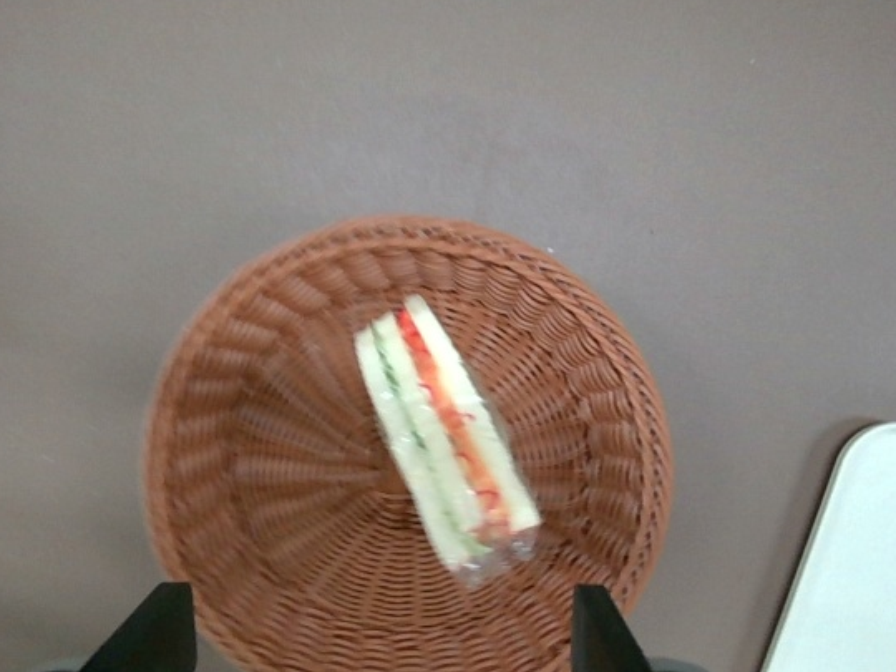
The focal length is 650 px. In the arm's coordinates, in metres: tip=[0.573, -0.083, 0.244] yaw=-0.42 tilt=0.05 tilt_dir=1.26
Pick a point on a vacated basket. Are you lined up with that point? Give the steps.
Vacated basket: at (282, 511)
Where the gripper would land: (410, 462)
Gap right in the picture ≈ -0.084 m
Gap up in the picture ≈ -0.051 m
Picture right, in the arm's axes = (cos(yaw), sin(yaw)) = (cos(-0.42), sin(-0.42)) = (0.913, -0.408)
Picture up, in the arm's axes = (-sin(yaw), cos(yaw)) = (0.408, 0.913)
Move = gap right × picture right + gap up × picture up = -0.084 × (0.913, -0.408) + (-0.051) × (0.408, 0.913) = (-0.098, -0.012) m
Target = tip + move = (0.573, -0.083) + (-0.098, -0.012) = (0.475, -0.095) m
Length of the move = √((-0.098)² + (-0.012)²) = 0.099 m
Lined up (within 0.02 m)? 0.099 ≥ 0.02, so no
